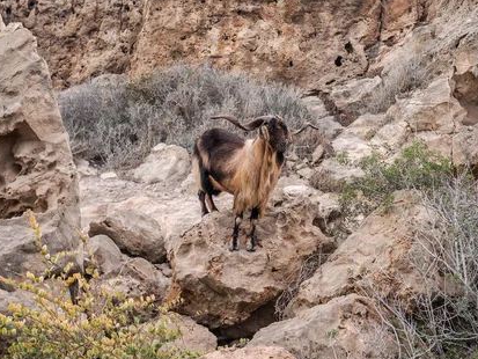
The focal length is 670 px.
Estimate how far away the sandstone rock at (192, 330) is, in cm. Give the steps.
Edge pixels: (167, 325), (217, 339)
Actual size ≈ 33.7 cm
Size in the image = √((217 − 167)² + (339 − 325)²) = 52 px
Distance from the camera = focal length × actual size ÷ size in the image = 670 × 33.7 ÷ 52 = 434.2 cm
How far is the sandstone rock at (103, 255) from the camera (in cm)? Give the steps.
Edge pixels: (94, 235), (114, 270)
Actual size ≈ 30.7 cm
Size in the image = √((114 − 94)² + (270 − 235)²) = 40 px
Distance from the camera = focal length × actual size ÷ size in the image = 670 × 30.7 ÷ 40 = 514.2 cm
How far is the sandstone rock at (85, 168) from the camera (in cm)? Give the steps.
Edge pixels: (76, 169), (97, 169)
Actual size ≈ 30.1 cm
Size in the image = 97 − 76 = 21 px
Distance from the camera = focal length × actual size ÷ size in the image = 670 × 30.1 ÷ 21 = 960.3 cm
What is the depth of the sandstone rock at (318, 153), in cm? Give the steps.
Edge pixels: (323, 146), (311, 164)
Actual size ≈ 30.7 cm
Size in the image = √((323 − 311)² + (164 − 146)²) = 22 px
Distance from the camera = focal length × actual size ÷ size in the image = 670 × 30.7 ÷ 22 = 935.0 cm
